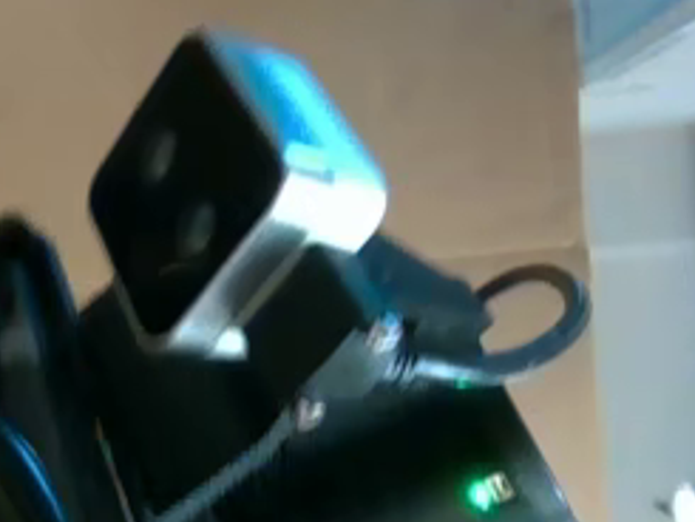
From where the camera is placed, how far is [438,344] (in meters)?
0.182

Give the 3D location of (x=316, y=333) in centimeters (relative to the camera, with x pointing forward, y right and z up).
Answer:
(15.1, -0.5, -1.2)

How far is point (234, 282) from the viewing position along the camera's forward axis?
14.9cm

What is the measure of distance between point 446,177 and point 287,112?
28.79 inches

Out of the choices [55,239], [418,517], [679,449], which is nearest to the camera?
[418,517]

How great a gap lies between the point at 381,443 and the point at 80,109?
0.735 meters

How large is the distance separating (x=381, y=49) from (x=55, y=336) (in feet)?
2.391

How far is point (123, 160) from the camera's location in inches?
6.62

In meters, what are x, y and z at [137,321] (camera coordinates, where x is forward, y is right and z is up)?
(0.159, -0.037, -0.011)

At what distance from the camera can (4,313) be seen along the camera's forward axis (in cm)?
17.8

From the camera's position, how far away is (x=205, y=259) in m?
0.150

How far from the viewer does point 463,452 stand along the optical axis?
0.205m

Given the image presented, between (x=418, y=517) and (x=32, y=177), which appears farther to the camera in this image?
(x=32, y=177)

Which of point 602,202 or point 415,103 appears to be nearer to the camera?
point 415,103

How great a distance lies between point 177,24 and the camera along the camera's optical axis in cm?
87.0

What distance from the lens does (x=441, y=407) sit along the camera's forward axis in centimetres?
20.6

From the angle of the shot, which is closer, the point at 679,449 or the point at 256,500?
the point at 256,500

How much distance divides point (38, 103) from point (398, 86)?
338mm

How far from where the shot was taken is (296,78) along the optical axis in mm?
165

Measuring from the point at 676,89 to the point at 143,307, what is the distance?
9.478ft

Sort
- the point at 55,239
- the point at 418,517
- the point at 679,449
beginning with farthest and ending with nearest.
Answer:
the point at 679,449 → the point at 55,239 → the point at 418,517

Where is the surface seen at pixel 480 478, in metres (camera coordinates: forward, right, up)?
(0.204, 0.028, -0.046)

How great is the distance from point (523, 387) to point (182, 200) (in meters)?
0.754
